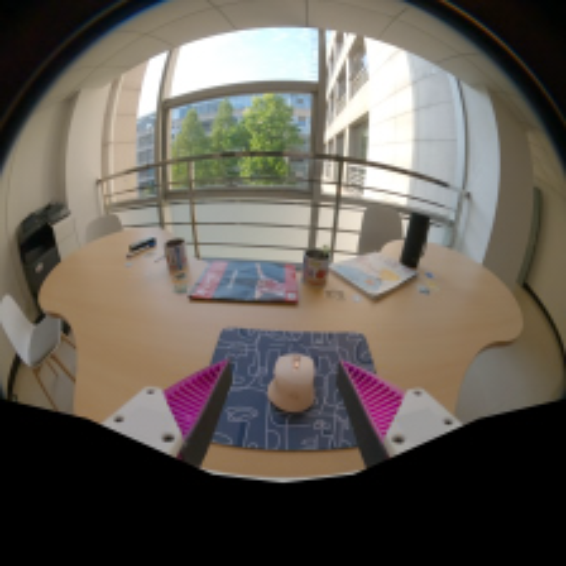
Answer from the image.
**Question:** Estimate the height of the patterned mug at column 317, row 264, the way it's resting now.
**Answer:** approx. 9.1 cm

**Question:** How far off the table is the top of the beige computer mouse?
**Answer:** approx. 4.6 cm

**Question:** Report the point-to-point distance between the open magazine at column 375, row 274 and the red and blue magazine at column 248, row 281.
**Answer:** approx. 40.0 cm

